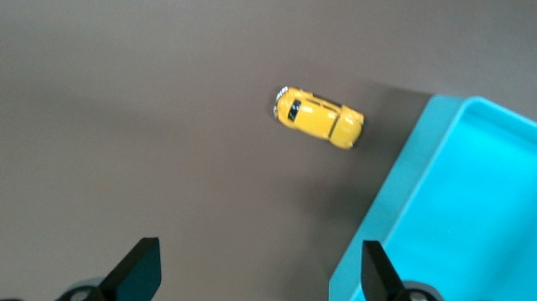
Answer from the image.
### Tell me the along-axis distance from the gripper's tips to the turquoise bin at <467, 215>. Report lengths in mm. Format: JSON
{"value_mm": 277}

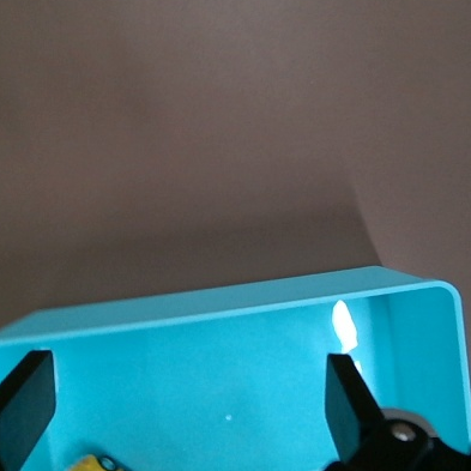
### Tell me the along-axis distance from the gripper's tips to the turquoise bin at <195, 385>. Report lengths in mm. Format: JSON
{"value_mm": 211}

